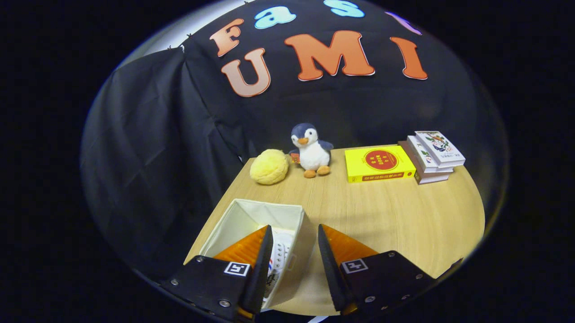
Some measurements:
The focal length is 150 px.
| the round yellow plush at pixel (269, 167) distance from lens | 23.0in |
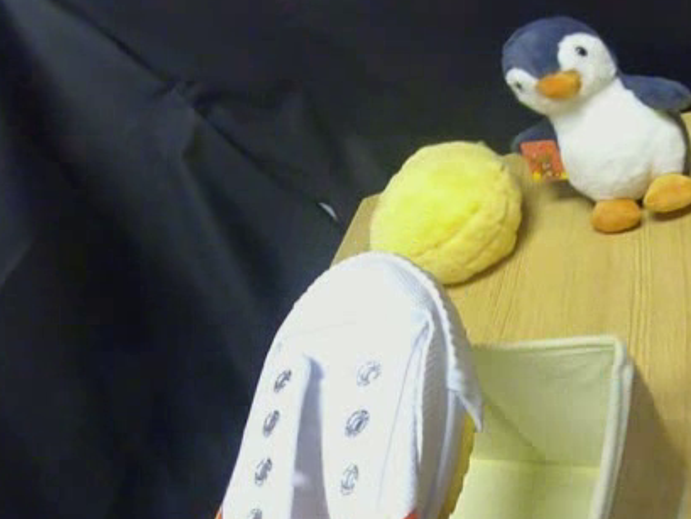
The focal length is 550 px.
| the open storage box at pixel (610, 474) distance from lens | 6.8in |
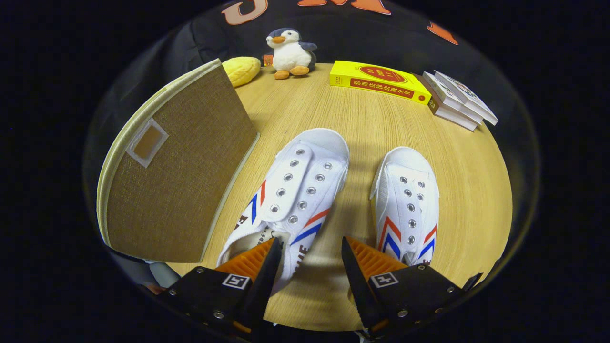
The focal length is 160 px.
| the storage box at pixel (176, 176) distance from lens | 4.6in |
